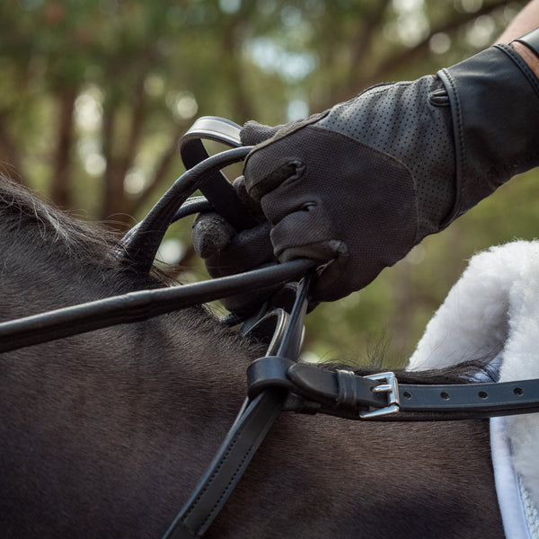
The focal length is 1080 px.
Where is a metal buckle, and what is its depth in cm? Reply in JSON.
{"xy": [391, 395], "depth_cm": 62.8}
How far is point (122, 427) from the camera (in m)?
0.62
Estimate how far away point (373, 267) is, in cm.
67.3
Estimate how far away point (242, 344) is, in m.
0.69
